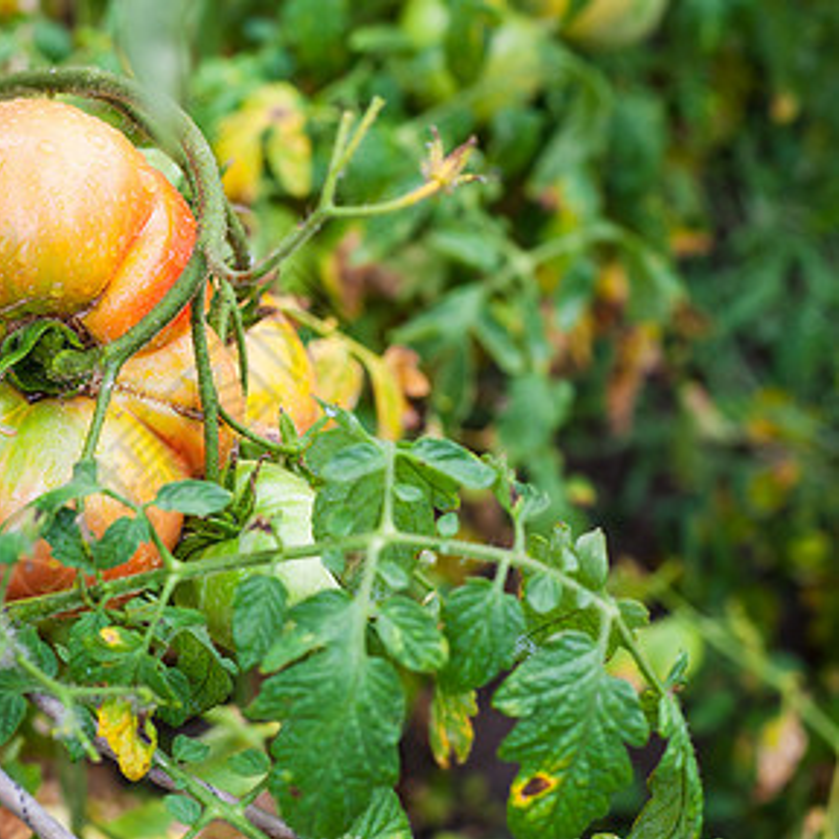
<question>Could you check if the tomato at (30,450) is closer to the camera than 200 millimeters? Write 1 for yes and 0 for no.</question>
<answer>0</answer>
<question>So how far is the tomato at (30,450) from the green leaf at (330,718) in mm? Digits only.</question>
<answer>115</answer>
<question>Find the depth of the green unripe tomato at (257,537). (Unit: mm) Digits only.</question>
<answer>448</answer>
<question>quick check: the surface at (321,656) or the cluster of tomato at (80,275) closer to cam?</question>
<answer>surface at (321,656)</answer>
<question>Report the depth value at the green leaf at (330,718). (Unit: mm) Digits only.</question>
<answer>386</answer>
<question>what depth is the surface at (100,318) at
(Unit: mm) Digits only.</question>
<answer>463</answer>
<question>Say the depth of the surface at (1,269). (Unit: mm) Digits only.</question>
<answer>444</answer>
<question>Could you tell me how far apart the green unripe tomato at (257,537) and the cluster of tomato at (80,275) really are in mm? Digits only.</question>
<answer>80</answer>
